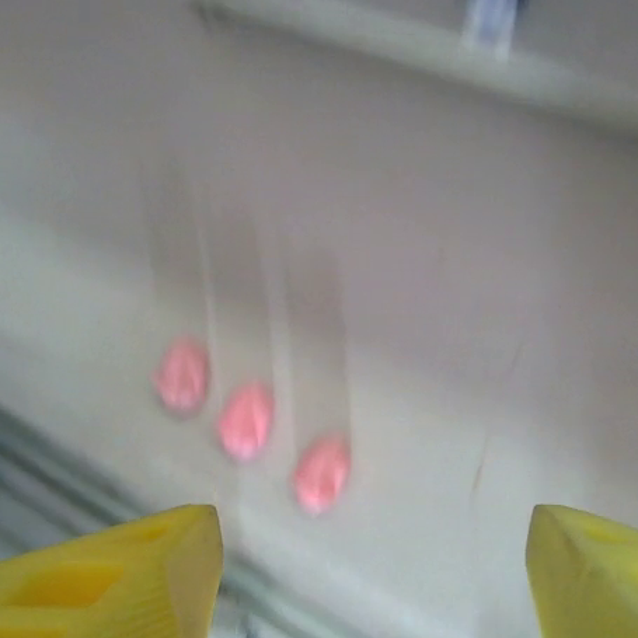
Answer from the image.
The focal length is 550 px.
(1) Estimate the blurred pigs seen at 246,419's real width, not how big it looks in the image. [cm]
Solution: roughly 3.2 centimetres
